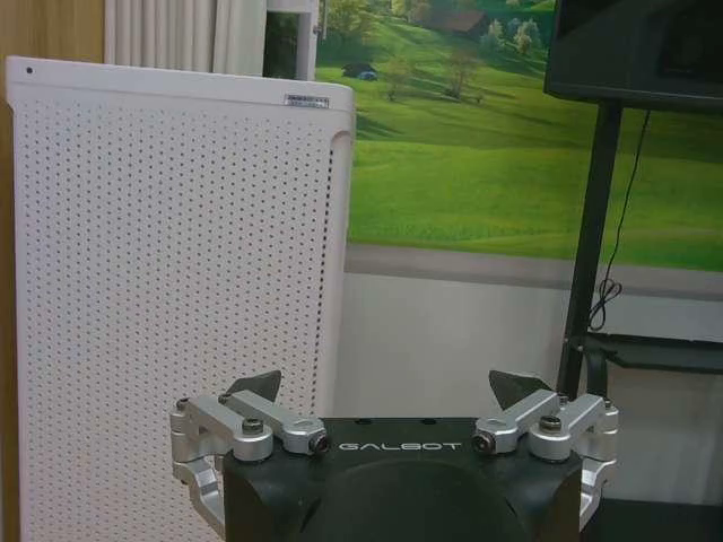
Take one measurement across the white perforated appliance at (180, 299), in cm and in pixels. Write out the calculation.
Real span ≈ 55.3 cm
Edges: (17, 299), (339, 299)
Span in the image = 339 - 17 = 322 px
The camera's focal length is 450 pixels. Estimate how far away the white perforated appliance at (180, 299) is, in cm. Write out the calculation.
Distance from the camera = focal length * real span / span in the image = 450 * 55.3 / 322 = 77.3 cm
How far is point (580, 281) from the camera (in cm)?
113.1
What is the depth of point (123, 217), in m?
0.734
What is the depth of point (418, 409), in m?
1.332
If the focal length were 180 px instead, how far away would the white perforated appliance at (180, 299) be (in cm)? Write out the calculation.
Distance from the camera = focal length * real span / span in the image = 180 * 55.3 / 322 = 30.9 cm
